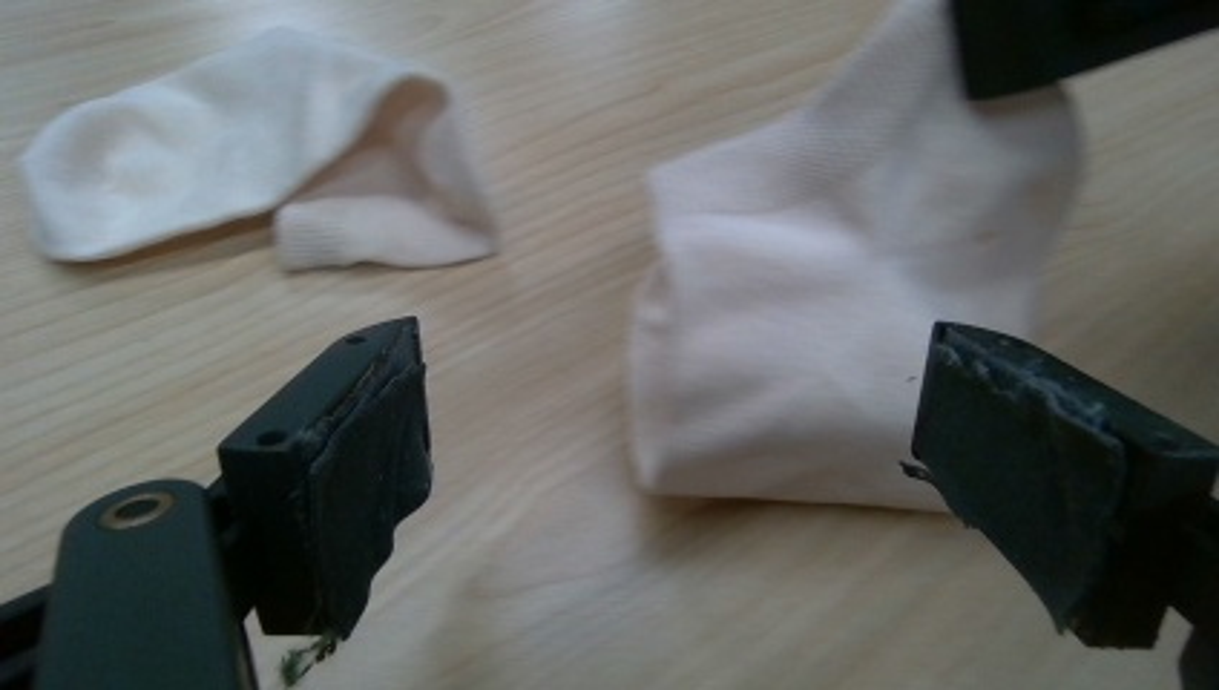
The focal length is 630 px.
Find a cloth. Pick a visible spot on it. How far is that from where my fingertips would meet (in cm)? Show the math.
Where the fingertips would meet: pixel (663, 386), depth ≈ 11.4 cm
Cloth: pixel (858, 222), depth ≈ 10.6 cm
Ahead = object depth − fingertip depth = 10.6 − 11.4 = -0.8 cm
Right of the fingertips ≈ 3.3 cm
Down from the fingertips ≈ -2.8 cm
Total distance = √(ahead² + right² + down²) = √((-0.8)² + 3.3² + (-2.8)²) = 4.4 cm
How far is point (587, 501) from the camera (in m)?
0.135
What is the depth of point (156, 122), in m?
0.194
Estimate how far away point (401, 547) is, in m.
0.127
